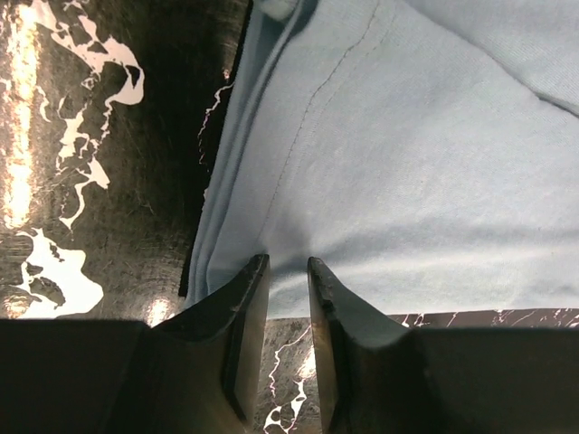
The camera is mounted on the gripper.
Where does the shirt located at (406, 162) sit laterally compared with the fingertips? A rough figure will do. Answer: right 0.05 metres
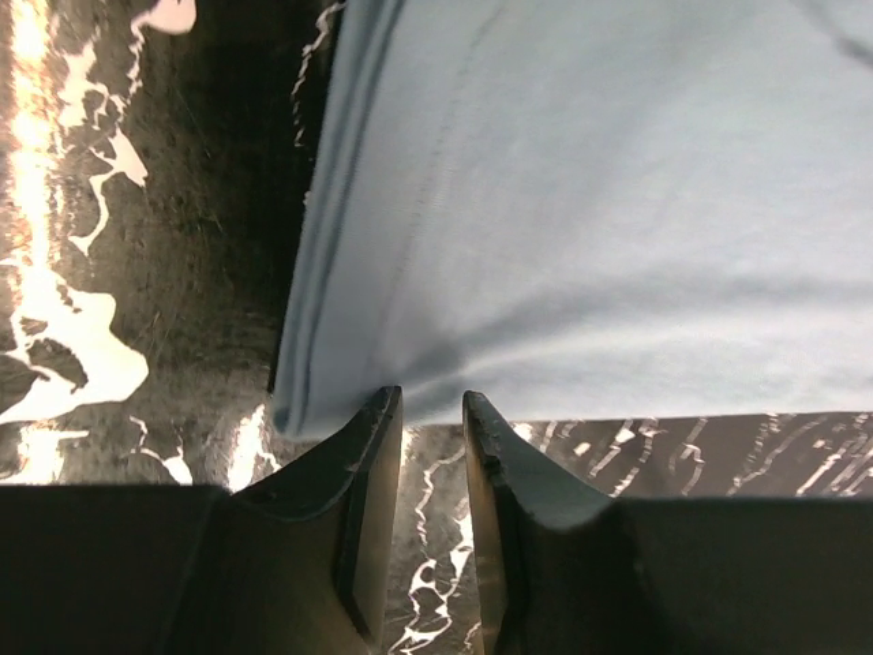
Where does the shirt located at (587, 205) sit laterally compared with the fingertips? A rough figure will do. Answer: right 0.04 metres
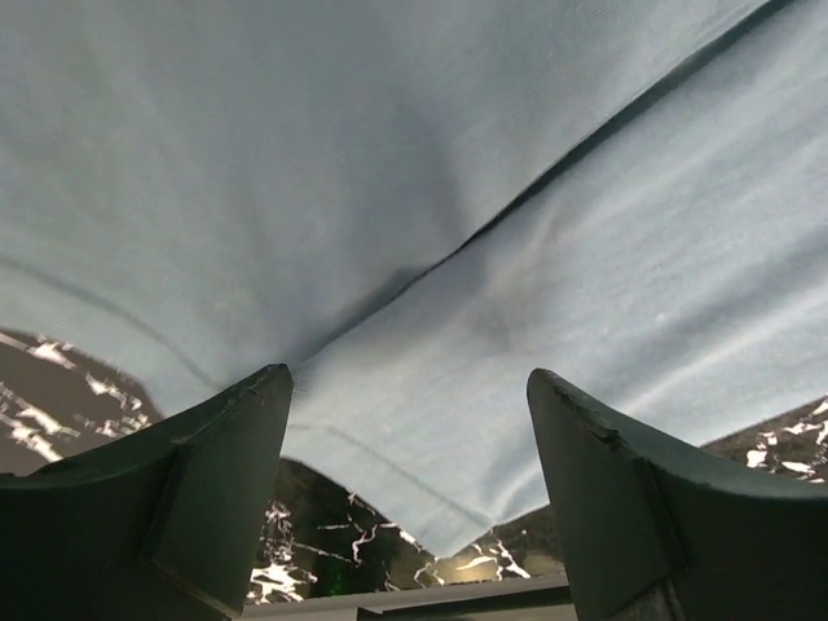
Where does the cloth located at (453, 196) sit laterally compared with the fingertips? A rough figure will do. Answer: right 0.01 metres
